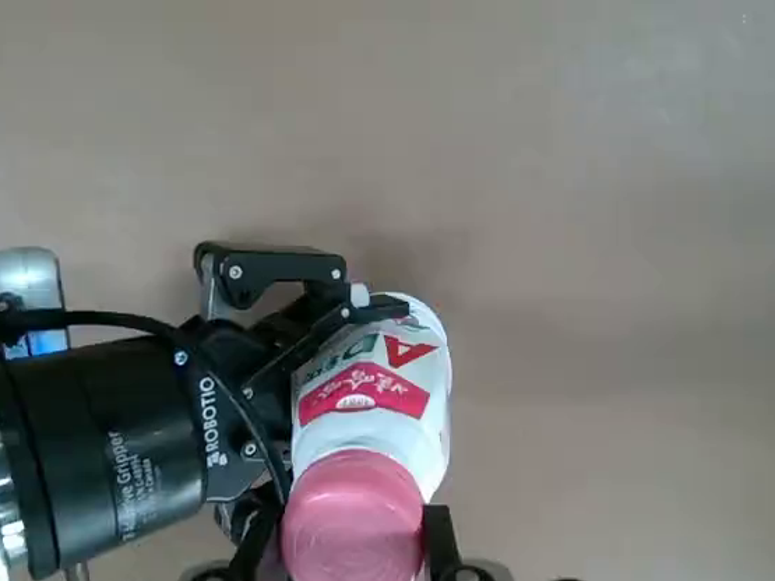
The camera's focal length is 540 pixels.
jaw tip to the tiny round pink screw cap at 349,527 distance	14 millimetres
